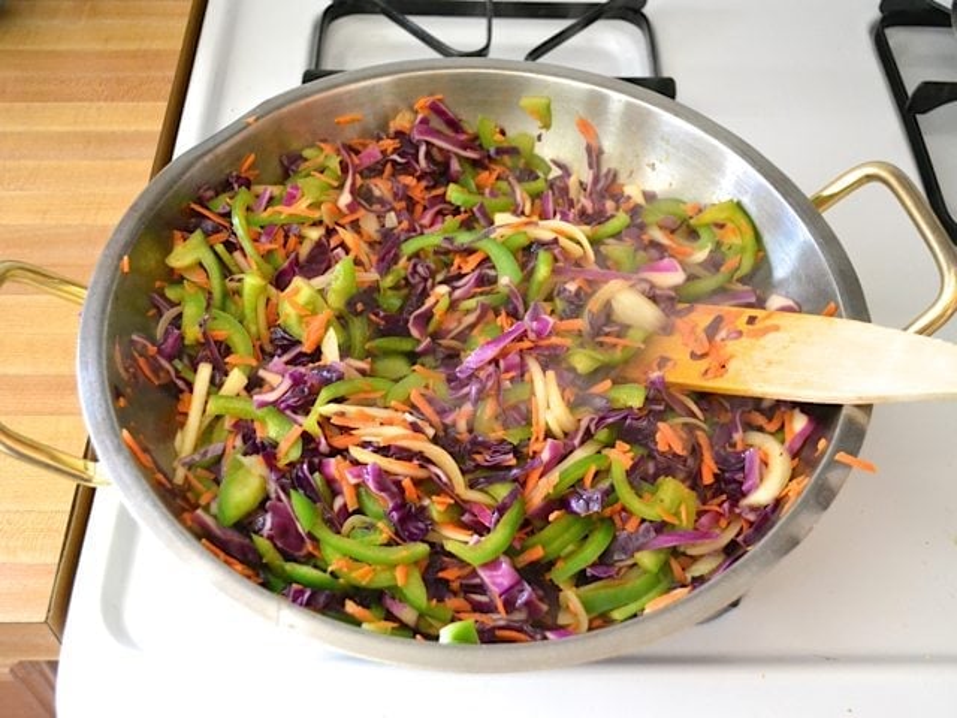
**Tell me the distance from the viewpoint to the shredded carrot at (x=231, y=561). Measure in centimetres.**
Around 54.5 cm.

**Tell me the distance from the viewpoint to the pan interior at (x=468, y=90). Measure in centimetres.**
Around 67.2 cm.

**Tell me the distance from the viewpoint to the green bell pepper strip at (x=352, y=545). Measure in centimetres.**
Around 55.4 cm.

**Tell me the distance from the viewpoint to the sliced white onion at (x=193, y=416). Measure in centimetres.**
Around 59.6 cm.

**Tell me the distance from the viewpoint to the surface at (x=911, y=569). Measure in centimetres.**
Around 58.4 cm.

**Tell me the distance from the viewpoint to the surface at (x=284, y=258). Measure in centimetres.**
Around 64.3 cm.

